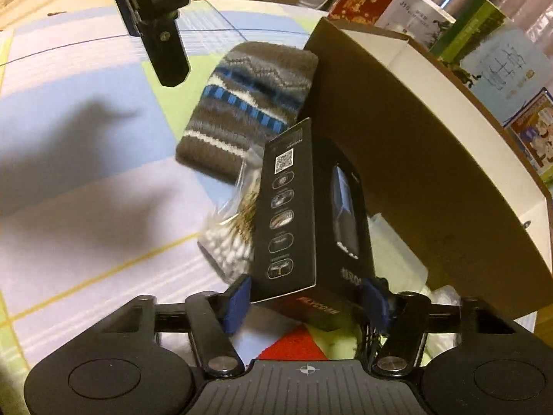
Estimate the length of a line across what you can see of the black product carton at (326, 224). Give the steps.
Real span ~ 6.9 cm
Endpoints: (254, 220), (367, 227)
Span in pixels = sqrt((367 - 254)**2 + (227 - 220)**2) = 113 px
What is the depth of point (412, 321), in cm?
7.6
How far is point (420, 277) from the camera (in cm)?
23.9
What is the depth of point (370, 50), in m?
0.33
